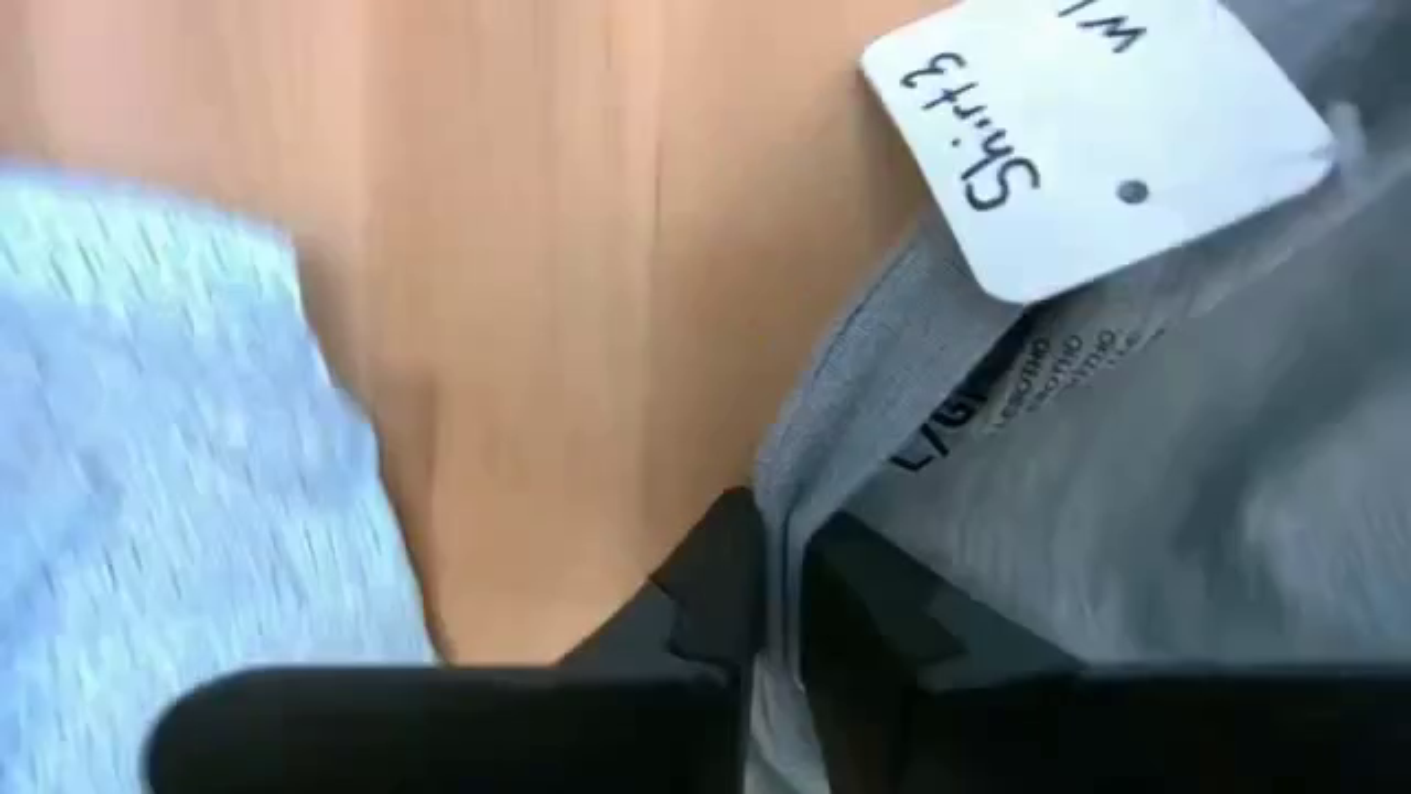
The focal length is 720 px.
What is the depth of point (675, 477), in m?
0.11
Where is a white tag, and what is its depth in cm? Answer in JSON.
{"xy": [1094, 133], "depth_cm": 8.6}
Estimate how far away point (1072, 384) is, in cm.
10.1
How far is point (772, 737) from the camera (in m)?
0.10
